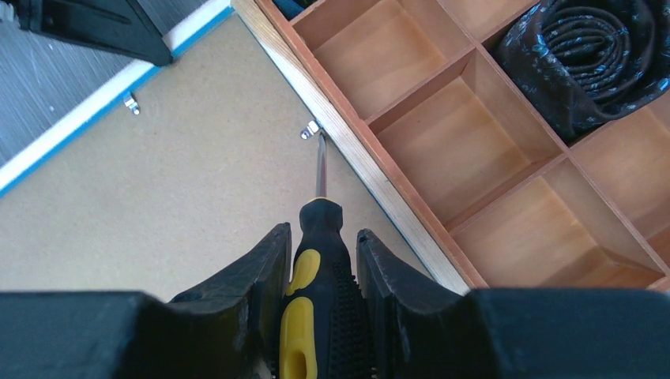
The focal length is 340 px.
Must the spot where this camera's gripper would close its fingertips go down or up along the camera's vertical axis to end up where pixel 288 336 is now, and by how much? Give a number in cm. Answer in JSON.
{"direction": "down", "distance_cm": 2.4}

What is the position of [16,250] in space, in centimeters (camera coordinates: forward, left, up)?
(28.2, 26.2, -4.7)

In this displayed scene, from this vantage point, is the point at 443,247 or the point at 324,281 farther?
the point at 443,247

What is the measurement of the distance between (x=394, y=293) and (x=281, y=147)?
195 millimetres

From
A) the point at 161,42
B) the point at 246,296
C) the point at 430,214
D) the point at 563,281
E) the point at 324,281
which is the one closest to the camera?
the point at 246,296

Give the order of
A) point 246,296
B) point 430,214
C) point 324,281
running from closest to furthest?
point 246,296
point 324,281
point 430,214

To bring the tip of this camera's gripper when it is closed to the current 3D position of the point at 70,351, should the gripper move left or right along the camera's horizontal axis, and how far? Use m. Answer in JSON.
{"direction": "left", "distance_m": 0.020}

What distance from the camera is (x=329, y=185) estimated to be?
0.25m

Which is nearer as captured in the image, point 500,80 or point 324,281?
point 324,281

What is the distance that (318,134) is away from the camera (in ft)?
0.83

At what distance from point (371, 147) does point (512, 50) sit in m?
0.10

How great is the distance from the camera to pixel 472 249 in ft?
0.79

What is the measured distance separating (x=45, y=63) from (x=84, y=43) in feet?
0.37

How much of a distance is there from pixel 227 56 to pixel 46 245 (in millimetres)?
215

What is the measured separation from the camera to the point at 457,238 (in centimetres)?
24.1

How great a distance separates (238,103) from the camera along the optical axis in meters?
0.26

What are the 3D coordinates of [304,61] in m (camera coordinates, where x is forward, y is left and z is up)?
(0.220, 0.017, 0.085)

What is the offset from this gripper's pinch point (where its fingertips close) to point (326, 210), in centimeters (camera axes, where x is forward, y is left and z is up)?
(0.6, -0.1, 1.0)

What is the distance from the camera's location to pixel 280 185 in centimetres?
25.4

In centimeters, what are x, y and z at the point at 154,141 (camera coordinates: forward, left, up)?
(27.0, 14.0, 4.1)

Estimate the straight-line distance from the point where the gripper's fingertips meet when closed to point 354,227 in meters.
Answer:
0.10

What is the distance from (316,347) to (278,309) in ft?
0.08

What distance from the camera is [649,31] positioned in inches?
7.27

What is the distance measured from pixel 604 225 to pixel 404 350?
21.6 centimetres

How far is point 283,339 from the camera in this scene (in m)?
0.10

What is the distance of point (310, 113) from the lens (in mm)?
255

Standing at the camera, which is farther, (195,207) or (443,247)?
(195,207)
